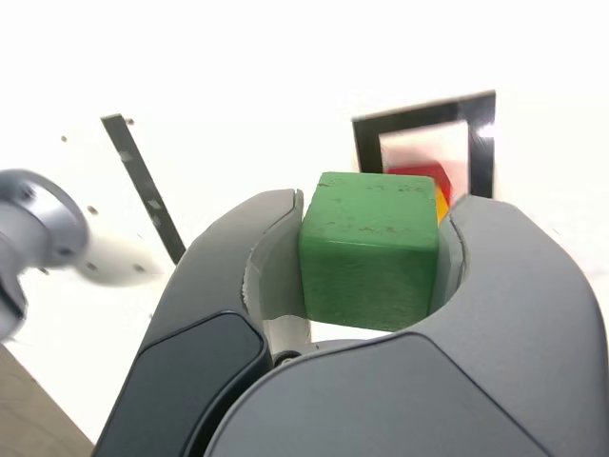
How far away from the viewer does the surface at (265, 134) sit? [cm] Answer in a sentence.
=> The surface at (265, 134) has a depth from the camera of 28.1 cm.
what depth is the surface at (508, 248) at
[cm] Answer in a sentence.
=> The picture puts the surface at (508, 248) at a depth of 7.7 cm.
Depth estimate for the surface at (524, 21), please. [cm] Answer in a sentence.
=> In camera coordinates, the surface at (524, 21) has a depth of 22.4 cm.
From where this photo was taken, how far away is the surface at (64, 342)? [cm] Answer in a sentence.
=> Seen from the camera, the surface at (64, 342) lies at a depth of 44.8 cm.
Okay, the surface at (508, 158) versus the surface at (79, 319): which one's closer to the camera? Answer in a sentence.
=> In the comparison between the surface at (508, 158) and the surface at (79, 319), the closer to the camera is the surface at (508, 158).
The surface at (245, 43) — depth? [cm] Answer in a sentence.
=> From the lens, the surface at (245, 43) is about 24.9 cm away.
